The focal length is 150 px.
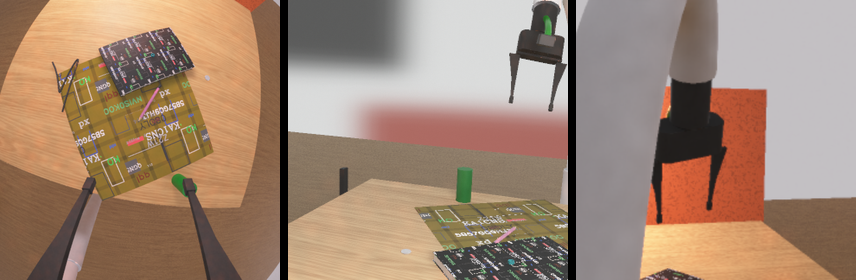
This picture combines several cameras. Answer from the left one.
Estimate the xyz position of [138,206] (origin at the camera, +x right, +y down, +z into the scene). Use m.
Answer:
(-0.014, 0.545, 1.118)

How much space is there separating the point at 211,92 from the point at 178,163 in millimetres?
255

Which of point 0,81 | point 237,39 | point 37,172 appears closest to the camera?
point 37,172

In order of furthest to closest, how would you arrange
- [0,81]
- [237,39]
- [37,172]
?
1. [0,81]
2. [237,39]
3. [37,172]

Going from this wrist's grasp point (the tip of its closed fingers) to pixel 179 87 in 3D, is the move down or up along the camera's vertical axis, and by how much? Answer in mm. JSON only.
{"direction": "up", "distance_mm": 196}

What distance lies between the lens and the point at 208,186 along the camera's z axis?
0.425 metres

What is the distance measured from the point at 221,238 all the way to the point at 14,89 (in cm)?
207.8

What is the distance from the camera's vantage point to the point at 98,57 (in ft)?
1.246

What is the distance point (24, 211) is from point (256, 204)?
260.5 centimetres

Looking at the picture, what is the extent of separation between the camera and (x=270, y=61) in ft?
4.096

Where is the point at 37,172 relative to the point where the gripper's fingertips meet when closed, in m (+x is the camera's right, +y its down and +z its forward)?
(-0.320, 0.060, 0.239)

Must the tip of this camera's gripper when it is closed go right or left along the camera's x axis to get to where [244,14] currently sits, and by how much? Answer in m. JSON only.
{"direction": "right", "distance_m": 0.551}

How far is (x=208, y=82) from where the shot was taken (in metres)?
0.416

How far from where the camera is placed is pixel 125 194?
40.0 centimetres

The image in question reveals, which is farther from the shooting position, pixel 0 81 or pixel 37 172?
pixel 0 81

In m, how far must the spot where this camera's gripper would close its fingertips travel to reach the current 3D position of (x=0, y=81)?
1.811

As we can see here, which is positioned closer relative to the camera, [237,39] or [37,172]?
[37,172]

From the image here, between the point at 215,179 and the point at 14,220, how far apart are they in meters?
1.883

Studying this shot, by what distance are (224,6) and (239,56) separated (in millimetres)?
331

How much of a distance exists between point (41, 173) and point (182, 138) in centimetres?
44.5

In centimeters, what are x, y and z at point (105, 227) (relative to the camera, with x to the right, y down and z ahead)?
(-31.6, 75.8, 109.5)

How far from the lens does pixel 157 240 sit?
3.758ft

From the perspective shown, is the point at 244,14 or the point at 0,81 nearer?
the point at 244,14

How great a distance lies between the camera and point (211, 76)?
0.416 meters

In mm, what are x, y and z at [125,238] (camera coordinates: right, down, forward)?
(-147, 899, 1115)

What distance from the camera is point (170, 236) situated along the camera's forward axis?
3.792ft

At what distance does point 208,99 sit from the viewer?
41.7 centimetres
